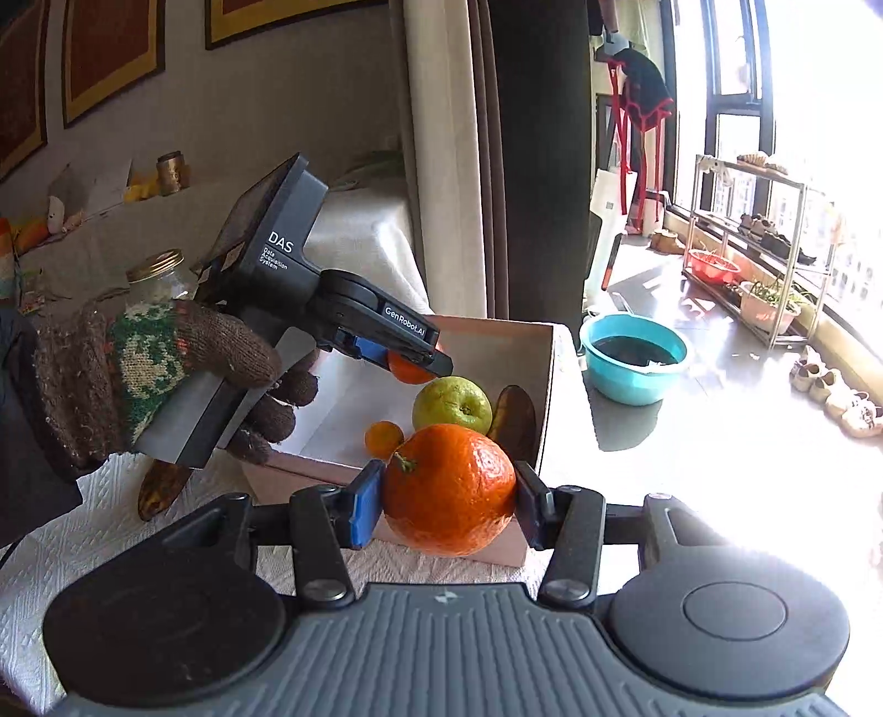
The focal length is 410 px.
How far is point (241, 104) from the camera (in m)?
1.042
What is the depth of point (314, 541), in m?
0.071
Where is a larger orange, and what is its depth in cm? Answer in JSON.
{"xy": [450, 488], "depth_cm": 11.2}
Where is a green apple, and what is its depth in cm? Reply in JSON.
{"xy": [453, 406], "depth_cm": 27.9}
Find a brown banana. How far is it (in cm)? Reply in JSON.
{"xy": [160, 488], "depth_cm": 26.4}
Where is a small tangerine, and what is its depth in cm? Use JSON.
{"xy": [384, 439], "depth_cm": 29.9}
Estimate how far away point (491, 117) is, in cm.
54.5
